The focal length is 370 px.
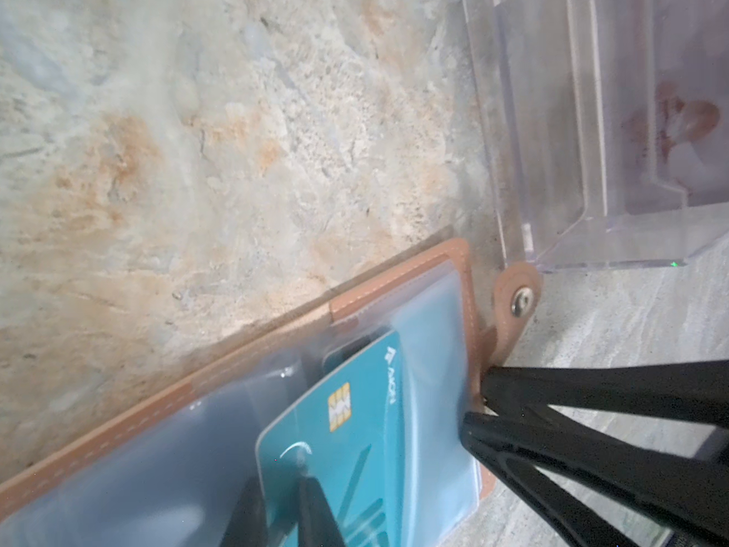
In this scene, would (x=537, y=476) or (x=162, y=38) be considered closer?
(x=162, y=38)

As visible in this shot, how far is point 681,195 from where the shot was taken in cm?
16.1

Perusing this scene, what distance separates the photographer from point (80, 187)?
6.2 centimetres

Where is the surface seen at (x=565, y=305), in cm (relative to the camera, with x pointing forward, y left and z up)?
(19.5, -8.8, -1.4)

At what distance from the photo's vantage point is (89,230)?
64 millimetres

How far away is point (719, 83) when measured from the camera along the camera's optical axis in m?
0.15

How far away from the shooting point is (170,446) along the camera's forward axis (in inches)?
3.08

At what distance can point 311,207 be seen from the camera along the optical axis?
9.8 centimetres

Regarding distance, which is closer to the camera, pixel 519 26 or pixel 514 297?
pixel 519 26

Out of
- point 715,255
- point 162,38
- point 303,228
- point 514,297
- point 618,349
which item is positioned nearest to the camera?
point 162,38

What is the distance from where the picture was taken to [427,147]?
0.406 feet

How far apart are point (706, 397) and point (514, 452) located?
1.95 inches

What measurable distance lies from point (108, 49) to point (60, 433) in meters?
0.07

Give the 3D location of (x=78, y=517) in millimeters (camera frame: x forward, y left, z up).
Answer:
(67, 60, -49)

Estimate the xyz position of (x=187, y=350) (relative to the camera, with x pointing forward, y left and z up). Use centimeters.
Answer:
(7.9, 4.1, -1.7)

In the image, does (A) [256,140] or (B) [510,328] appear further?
(B) [510,328]

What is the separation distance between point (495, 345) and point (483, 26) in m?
0.11

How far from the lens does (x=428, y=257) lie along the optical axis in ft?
0.42

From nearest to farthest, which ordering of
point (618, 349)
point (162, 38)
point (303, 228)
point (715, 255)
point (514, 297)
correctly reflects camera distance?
1. point (162, 38)
2. point (303, 228)
3. point (514, 297)
4. point (618, 349)
5. point (715, 255)

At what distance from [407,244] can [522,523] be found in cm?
15.8

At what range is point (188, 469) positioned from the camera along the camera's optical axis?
0.08 m

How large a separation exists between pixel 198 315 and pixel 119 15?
59 mm
